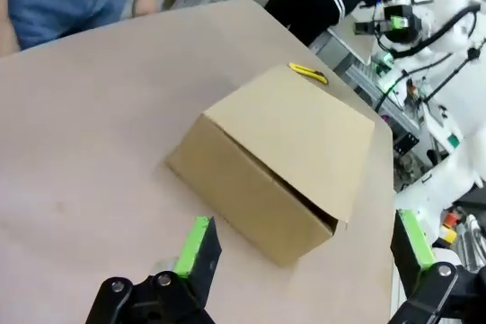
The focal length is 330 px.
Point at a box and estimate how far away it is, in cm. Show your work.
Pixel: (274, 156)
Edges: (220, 101), (349, 215)
Size in the image = √((349 - 220)² + (215 - 101)²) = 172 px
Actual size ≈ 18.2 cm
Distance from the camera = focal length · actual size / size in the image = 330 · 18.2 / 172 = 34.9 cm
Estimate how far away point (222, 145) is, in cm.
30.9
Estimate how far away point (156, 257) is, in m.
0.270
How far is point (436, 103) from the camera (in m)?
2.397
